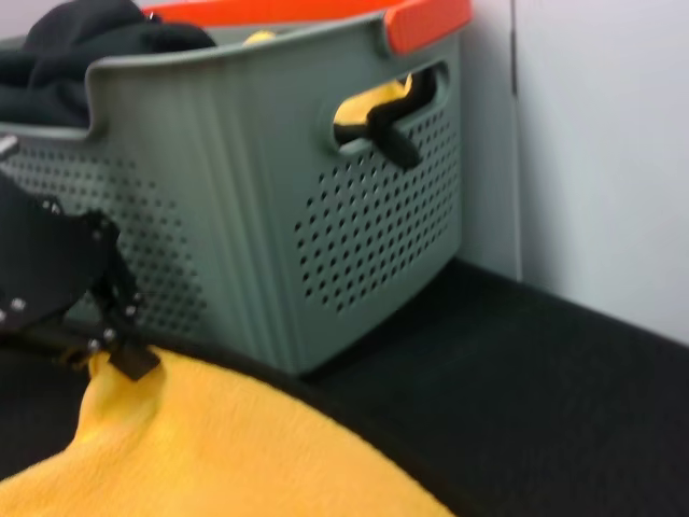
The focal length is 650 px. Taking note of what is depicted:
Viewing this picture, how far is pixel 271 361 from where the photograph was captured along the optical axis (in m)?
0.369

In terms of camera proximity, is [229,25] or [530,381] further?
[229,25]

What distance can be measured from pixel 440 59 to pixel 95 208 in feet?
0.734

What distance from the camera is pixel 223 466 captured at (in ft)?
0.992

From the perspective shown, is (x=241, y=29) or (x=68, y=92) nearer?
(x=68, y=92)

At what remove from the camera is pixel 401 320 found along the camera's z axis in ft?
1.432

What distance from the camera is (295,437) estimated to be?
0.312m

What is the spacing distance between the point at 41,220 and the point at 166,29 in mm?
143

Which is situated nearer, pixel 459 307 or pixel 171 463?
pixel 171 463

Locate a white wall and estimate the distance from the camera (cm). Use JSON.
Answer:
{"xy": [603, 151], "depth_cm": 43.2}

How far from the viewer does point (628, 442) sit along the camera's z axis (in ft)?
1.035

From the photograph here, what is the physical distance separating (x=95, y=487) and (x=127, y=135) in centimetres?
16.4

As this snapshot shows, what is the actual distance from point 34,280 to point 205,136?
0.096m

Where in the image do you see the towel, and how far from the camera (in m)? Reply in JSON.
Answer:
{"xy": [215, 442], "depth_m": 0.312}

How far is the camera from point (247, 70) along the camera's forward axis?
0.289 m

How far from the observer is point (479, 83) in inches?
18.91

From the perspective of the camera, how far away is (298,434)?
0.313 metres

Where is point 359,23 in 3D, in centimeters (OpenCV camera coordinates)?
(0.3, -11.8, 32.7)

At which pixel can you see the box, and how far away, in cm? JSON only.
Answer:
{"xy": [269, 226], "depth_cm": 33.1}

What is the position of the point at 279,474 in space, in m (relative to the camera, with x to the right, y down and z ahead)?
(-0.033, 0.097, 0.297)

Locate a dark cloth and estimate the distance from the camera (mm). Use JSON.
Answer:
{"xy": [86, 47], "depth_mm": 364}
